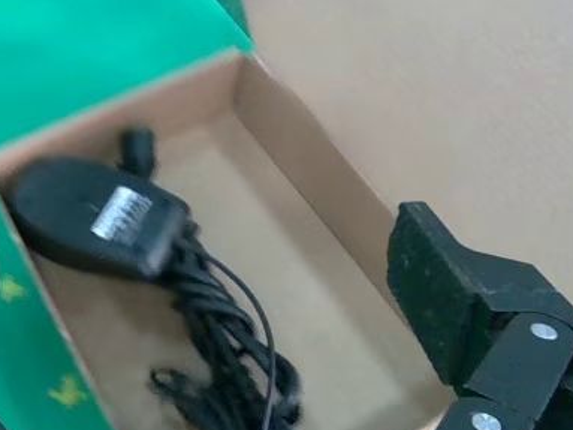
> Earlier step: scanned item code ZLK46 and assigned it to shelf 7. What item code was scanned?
The scanned item code was ZLK46.
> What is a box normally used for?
Holding or storing things
> How far apart, point to point, are the spot @ (90, 216) and the box @ (105, 129)?
7.0 centimetres
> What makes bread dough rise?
Yeast
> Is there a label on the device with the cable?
Yes, it has a pale label on it.
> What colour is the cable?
Black
